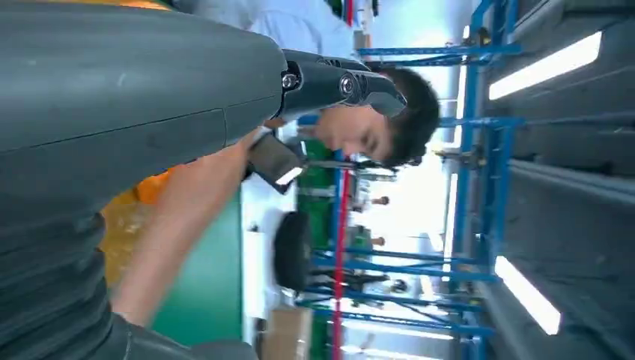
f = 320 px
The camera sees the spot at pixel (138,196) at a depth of 44.8 centimeters.
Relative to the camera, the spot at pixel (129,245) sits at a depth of 44.2 centimeters.
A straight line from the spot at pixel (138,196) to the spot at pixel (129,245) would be 6.9 centimeters long.
